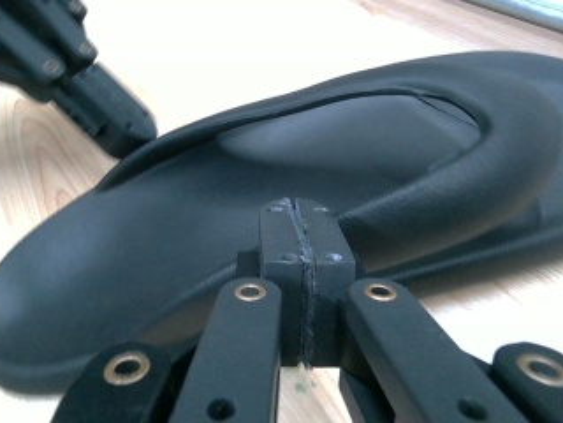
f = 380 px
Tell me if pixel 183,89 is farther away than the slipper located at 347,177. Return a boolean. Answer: true
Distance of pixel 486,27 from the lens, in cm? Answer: 21.7 cm
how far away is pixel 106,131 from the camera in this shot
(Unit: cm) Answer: 16.3 cm
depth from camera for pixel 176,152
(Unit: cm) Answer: 17.3 cm
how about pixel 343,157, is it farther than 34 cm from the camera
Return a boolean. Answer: false
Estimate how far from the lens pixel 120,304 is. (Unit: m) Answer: 0.155 m
